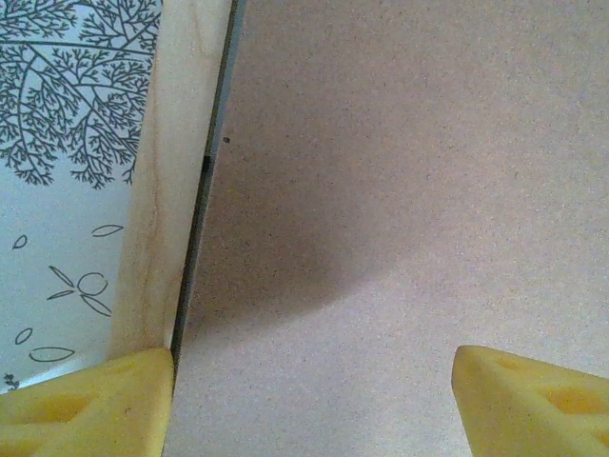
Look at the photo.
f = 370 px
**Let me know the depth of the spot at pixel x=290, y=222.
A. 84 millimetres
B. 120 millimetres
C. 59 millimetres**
B. 120 millimetres

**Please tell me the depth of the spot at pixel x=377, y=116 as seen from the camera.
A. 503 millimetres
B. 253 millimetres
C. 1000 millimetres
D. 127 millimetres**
D. 127 millimetres

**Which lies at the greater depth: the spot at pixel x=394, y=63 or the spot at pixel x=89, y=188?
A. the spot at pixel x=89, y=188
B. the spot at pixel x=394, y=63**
B. the spot at pixel x=394, y=63

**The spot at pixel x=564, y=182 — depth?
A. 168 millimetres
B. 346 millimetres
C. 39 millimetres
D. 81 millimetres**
A. 168 millimetres

